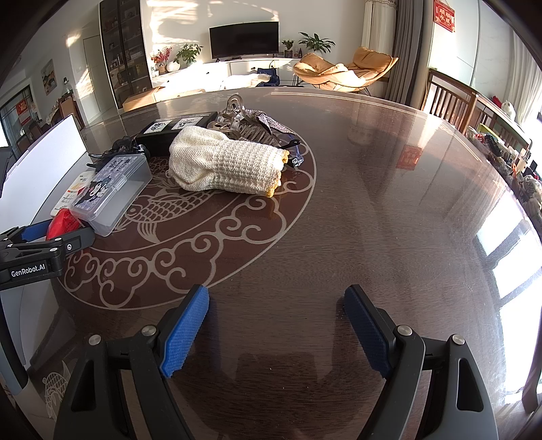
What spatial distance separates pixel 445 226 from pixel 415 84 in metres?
2.490

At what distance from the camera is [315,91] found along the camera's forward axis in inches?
16.60

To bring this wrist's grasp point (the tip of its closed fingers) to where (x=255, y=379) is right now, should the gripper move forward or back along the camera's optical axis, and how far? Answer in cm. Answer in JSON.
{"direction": "back", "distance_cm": 3.3}

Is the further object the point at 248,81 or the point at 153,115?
the point at 248,81

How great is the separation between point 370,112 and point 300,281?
1.269 ft

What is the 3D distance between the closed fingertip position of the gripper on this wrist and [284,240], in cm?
4.1

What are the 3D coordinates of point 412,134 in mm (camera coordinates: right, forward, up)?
(253, 289, 179)

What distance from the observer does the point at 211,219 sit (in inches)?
6.67

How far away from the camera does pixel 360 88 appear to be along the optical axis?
1.439 metres

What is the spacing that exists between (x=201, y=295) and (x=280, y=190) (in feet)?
0.390

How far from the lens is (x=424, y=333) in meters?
0.104

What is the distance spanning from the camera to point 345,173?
8.07 inches

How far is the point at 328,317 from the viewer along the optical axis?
11.9 cm

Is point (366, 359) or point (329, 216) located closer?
point (366, 359)

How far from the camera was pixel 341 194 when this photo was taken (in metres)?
0.185

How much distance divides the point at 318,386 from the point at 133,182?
0.236m

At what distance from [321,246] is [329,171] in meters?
0.096

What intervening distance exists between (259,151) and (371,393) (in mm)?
198

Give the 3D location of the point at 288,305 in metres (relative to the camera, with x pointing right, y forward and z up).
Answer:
(0.009, 0.125, -0.045)

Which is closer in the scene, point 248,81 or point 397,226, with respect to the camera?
point 397,226

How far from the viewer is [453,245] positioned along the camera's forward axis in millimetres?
146

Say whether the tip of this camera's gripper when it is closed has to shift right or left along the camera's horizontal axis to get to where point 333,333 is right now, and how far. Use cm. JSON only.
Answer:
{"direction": "right", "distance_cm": 3.5}

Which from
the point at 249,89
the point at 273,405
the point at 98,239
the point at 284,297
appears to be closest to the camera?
the point at 273,405

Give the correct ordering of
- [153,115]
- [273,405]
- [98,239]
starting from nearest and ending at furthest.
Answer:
[273,405] < [98,239] < [153,115]

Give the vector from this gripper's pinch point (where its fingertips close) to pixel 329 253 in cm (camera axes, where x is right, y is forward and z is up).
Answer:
(4.0, 1.8, 2.2)

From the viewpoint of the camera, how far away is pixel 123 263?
141 millimetres

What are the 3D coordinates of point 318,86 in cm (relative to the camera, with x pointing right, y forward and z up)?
(37.9, 142.7, 124.3)
